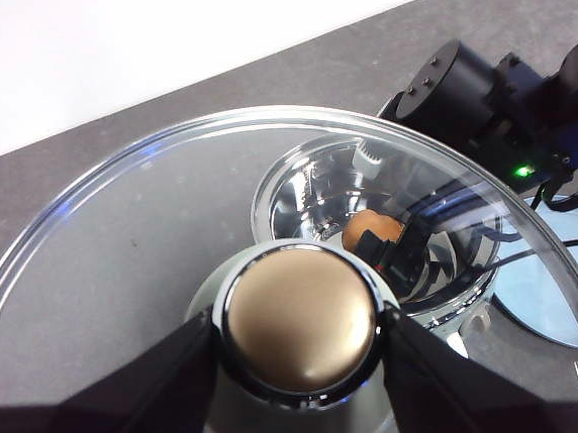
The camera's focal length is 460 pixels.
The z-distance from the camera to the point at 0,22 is 24 inches.
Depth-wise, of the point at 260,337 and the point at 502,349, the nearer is the point at 260,337.
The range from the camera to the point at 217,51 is 32 inches.
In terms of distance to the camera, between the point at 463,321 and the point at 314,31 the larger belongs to the point at 314,31.
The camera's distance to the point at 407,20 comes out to 35 inches.
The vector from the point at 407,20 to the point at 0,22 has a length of 27 inches.
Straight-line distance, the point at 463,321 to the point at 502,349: 5 inches.
